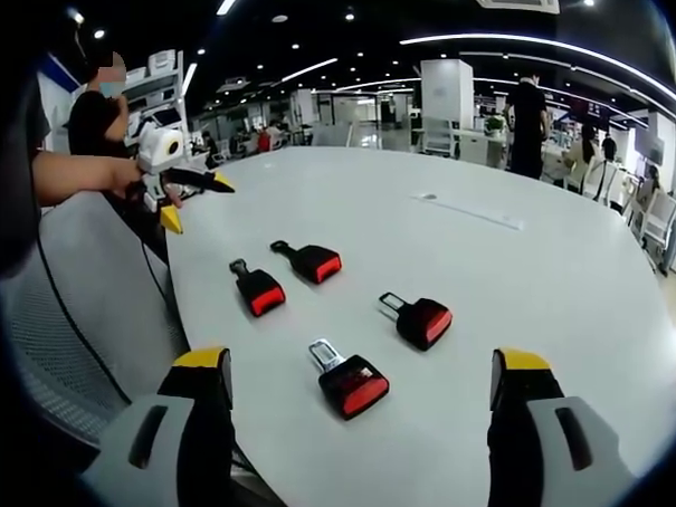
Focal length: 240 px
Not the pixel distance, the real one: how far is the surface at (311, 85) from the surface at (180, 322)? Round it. Best guess: 750 cm.
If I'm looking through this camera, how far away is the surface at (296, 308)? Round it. Estimated at 30 cm.
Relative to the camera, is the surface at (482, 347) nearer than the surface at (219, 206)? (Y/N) Y.
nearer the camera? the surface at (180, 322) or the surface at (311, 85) The surface at (180, 322) is closer to the camera.
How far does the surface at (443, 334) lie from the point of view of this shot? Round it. Close to 24 cm.
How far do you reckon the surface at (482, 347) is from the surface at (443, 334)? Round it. Straight line: 5 cm.
